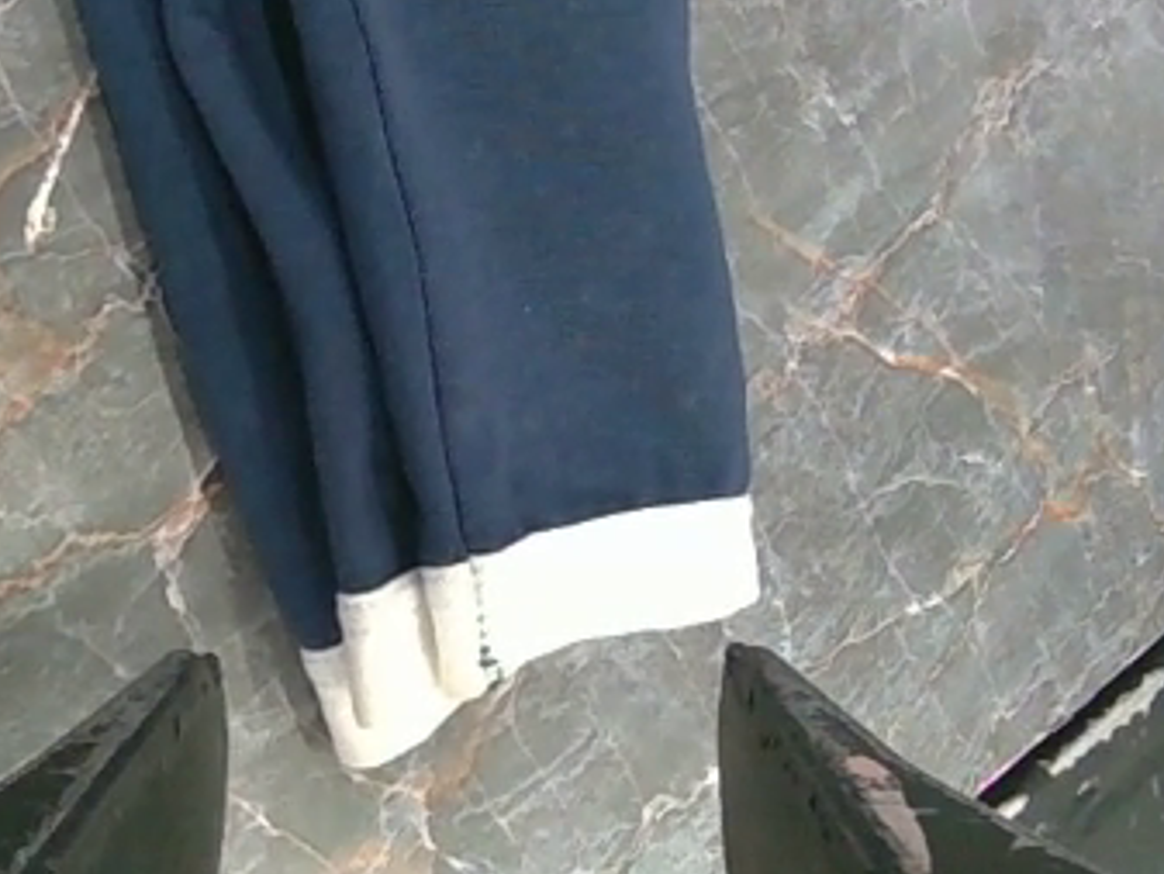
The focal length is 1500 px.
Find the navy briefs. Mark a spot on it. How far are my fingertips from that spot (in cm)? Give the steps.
Where the fingertips would meet: at (466, 685), depth: about 14.9 cm
Navy briefs: at (485, 184), depth: about 18.0 cm
Forward = object depth - fingertip depth = 18.0 - 14.9 = 3.1 cm
Right of the fingertips: about 0.2 cm
Down from the fingertips: about -5.6 cm
Total distance = sqrt(forward^2 + right^2 + down^2) = sqrt(3.1^2 + 0.2^2 + (-5.6)^2) = 6.4 cm
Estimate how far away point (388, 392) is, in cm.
17.4
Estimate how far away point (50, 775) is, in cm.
11.1
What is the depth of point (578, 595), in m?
0.194
